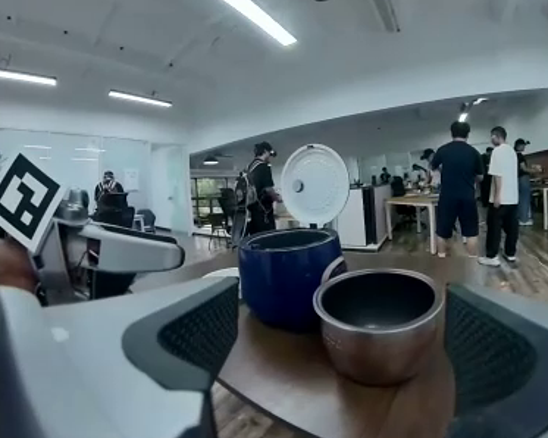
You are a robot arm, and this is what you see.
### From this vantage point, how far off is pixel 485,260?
The camera is 1.74 m from pixel 485,260.

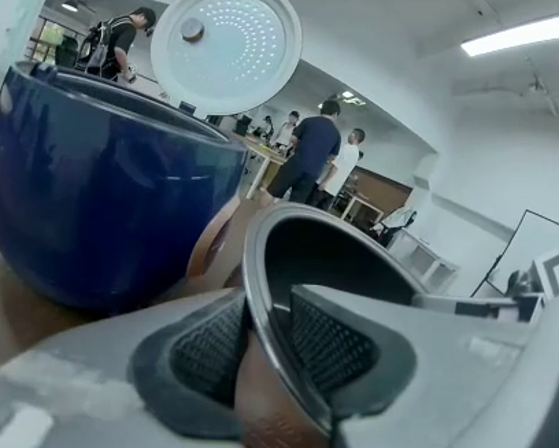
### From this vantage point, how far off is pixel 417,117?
The camera is 2.55 m from pixel 417,117.

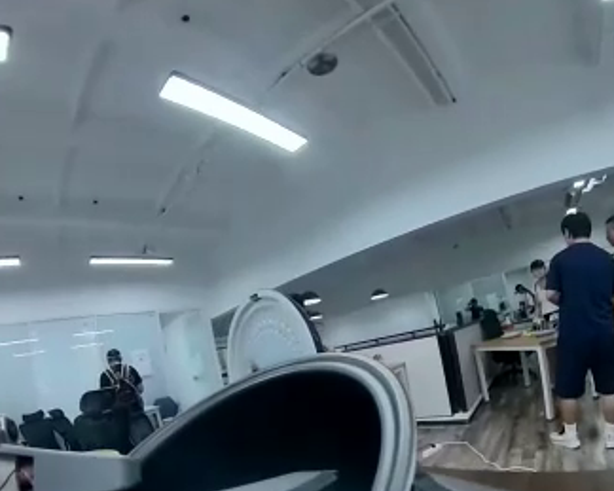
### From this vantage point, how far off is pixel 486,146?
The camera is 2.50 m from pixel 486,146.

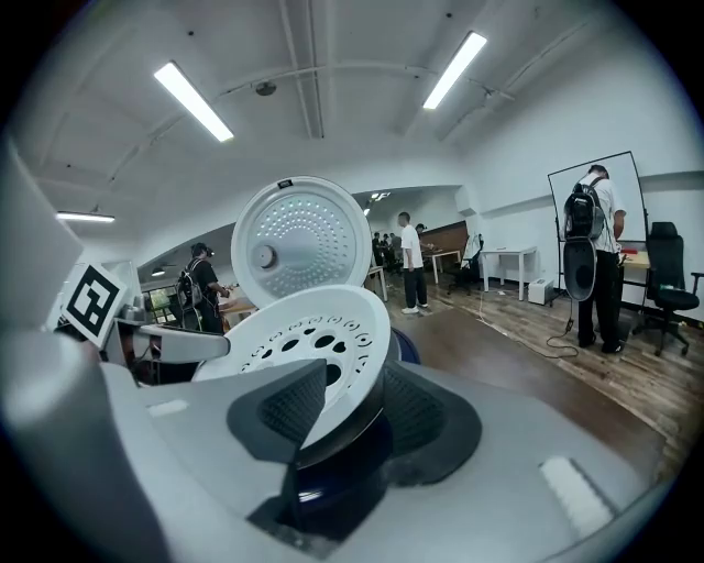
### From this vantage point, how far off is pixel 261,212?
The camera is 0.27 m from pixel 261,212.

